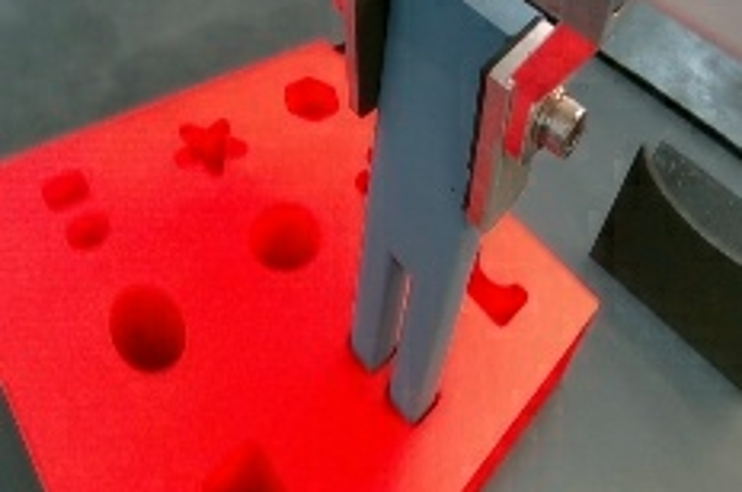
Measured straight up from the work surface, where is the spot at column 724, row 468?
about 0 mm
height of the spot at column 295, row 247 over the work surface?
about 32 mm
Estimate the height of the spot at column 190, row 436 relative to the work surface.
about 51 mm
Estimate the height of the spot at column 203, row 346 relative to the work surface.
about 51 mm
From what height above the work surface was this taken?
about 226 mm
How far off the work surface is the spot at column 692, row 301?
about 21 mm
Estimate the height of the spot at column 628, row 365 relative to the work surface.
about 0 mm
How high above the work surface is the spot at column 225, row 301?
about 51 mm
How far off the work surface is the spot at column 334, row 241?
about 51 mm
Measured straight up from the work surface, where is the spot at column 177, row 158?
about 50 mm
